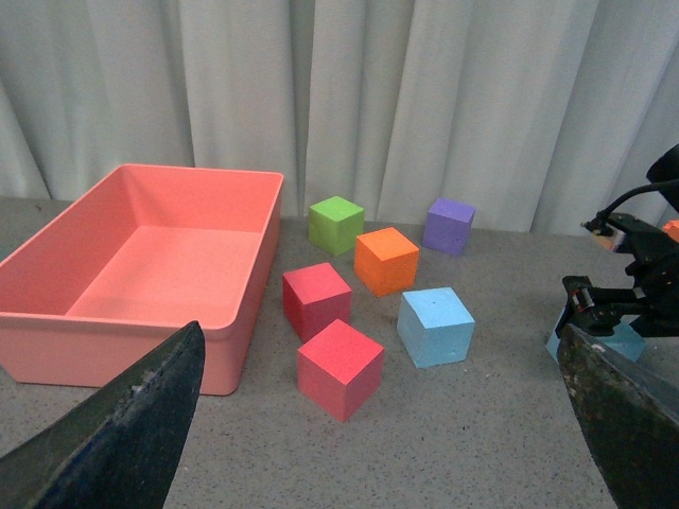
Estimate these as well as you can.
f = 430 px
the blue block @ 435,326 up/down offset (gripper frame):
down: 21 centimetres
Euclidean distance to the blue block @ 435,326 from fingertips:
34 centimetres
